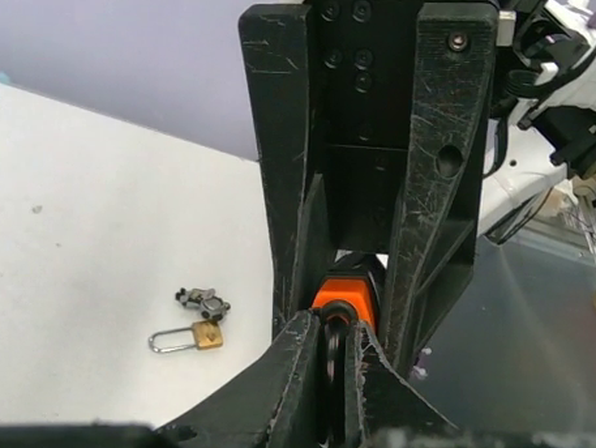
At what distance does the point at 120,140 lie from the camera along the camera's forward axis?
76.7cm

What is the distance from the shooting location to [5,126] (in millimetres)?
723

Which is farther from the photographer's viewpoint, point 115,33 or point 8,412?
point 115,33

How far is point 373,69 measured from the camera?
0.182 m

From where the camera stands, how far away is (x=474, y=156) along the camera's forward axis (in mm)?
176

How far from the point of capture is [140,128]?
31.25 inches

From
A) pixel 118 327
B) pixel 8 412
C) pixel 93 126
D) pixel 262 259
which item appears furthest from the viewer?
pixel 93 126

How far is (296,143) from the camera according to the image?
7.03 inches

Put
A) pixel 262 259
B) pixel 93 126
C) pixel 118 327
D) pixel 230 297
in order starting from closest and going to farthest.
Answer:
pixel 118 327, pixel 230 297, pixel 262 259, pixel 93 126

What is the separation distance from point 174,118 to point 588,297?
70.1cm

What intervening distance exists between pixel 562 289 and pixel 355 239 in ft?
2.508

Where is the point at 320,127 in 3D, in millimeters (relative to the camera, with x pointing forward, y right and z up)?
(188, 8, 31)

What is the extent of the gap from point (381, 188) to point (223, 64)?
618 mm

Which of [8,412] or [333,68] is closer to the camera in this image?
[333,68]

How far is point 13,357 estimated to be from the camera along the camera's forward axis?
1.792ft

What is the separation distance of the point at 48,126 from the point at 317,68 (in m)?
0.647

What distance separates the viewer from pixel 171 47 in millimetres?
764

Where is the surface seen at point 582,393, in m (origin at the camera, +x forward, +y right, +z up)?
(0.735, 0.396, -0.235)

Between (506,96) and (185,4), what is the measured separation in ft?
1.743

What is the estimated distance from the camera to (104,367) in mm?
565

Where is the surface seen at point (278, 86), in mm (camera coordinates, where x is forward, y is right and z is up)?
(178, -5, 42)

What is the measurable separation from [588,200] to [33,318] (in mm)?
971

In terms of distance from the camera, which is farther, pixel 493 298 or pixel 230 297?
pixel 493 298
